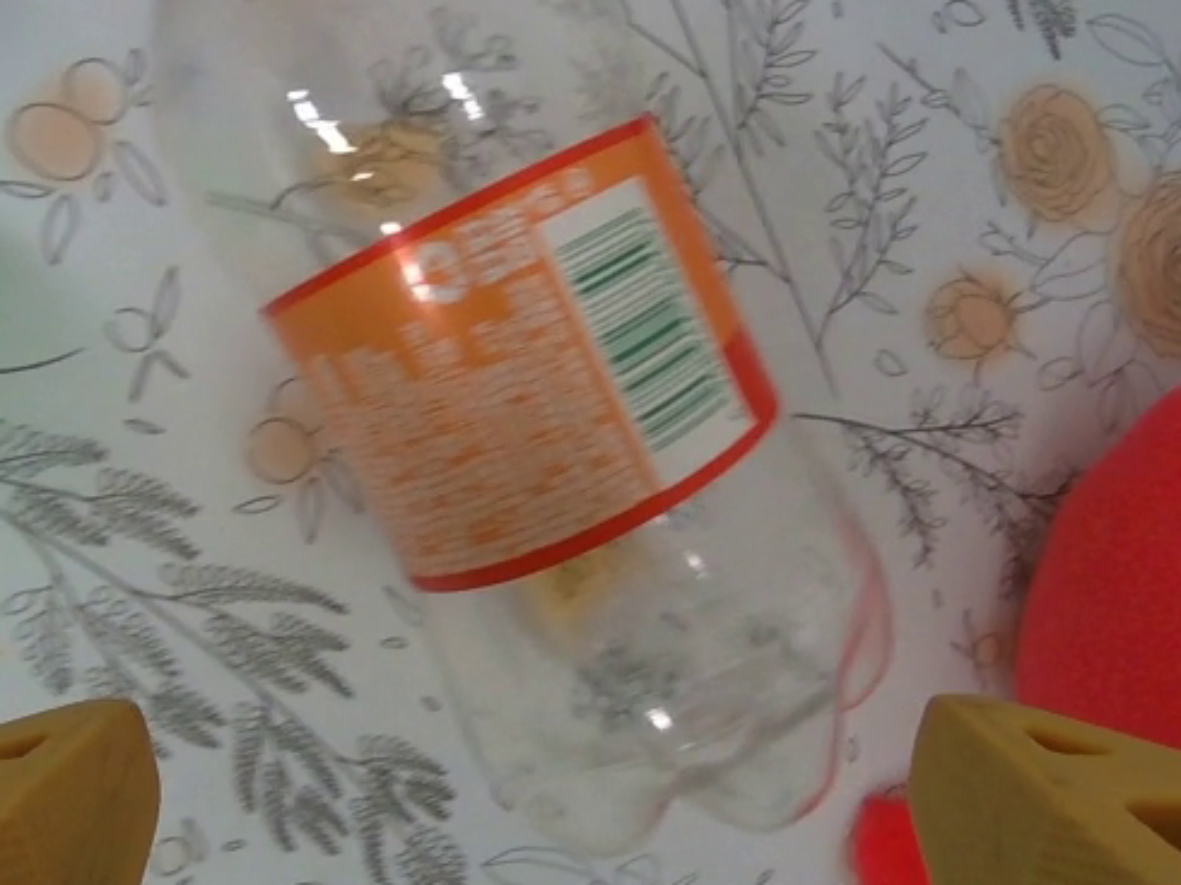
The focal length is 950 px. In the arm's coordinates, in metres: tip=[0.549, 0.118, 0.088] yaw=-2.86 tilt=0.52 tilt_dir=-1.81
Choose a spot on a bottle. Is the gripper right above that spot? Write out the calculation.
Bottle: at (410, 136)
Where the gripper would land: (418, 597)
Gap right in the picture ~ -0.009 m
Gap up in the picture ~ 0.064 m
Picture right, in the arm's axes = (cos(yaw), sin(yaw)) = (cos(-2.86), sin(-2.86)) = (-0.961, -0.278)
Picture up, in the arm's axes = (-sin(yaw), cos(yaw)) = (0.278, -0.961)
Move = gap right * picture right + gap up * picture up = -0.009 * (-0.961, -0.278) + 0.064 * (0.278, -0.961) = (0.026, -0.059) m
New position = tip + move = (0.549, 0.118) + (0.026, -0.059) = (0.575, 0.059) m
Distance to move = sqrt(0.026**2 + (-0.059)**2) = 0.064 m
Lined up (within 0.02 m)? 0.064 >= 0.02, so no
